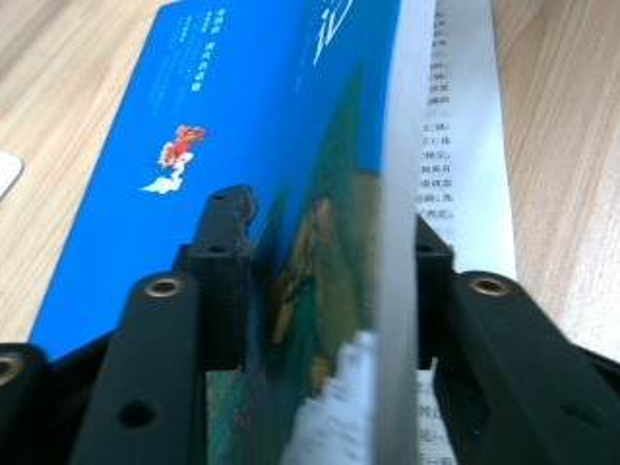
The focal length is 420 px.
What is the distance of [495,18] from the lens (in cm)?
20.9

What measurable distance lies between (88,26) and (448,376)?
13.00 inches

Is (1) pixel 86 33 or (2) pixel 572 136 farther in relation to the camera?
(1) pixel 86 33

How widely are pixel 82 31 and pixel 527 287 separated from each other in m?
0.32

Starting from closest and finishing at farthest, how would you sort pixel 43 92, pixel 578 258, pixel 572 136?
pixel 578 258
pixel 572 136
pixel 43 92

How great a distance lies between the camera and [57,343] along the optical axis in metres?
0.16

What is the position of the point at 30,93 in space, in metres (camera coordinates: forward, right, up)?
(0.268, -0.190, 0.094)

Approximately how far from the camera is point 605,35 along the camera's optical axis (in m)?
0.19

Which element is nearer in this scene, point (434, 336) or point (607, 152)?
point (434, 336)

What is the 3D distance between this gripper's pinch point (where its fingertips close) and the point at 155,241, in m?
0.09

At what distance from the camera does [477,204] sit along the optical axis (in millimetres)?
169

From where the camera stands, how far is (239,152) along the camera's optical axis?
0.18 m

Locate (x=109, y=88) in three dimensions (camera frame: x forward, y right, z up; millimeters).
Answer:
(251, -125, 90)

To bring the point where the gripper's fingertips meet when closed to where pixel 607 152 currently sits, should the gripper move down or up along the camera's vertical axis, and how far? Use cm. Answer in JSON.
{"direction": "up", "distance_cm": 3.2}

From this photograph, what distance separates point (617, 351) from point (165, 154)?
0.18 metres

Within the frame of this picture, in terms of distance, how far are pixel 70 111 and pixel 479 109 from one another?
0.23m

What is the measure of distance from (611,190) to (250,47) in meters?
0.16

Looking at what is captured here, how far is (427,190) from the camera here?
175 millimetres

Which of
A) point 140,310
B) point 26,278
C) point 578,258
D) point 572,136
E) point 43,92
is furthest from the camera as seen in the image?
point 43,92

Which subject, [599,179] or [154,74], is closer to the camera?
[599,179]

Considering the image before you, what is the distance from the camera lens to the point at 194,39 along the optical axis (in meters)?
0.21

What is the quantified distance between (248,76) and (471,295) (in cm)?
15.7

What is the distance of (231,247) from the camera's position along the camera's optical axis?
0.267 feet

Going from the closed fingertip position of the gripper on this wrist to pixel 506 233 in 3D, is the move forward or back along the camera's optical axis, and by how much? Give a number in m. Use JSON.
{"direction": "forward", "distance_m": 0.049}

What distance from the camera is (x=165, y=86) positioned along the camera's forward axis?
204mm

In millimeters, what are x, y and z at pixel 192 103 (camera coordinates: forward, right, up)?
(196, -56, 61)

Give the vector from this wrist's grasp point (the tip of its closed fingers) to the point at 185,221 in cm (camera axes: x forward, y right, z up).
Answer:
(5.8, -5.2, 0.6)
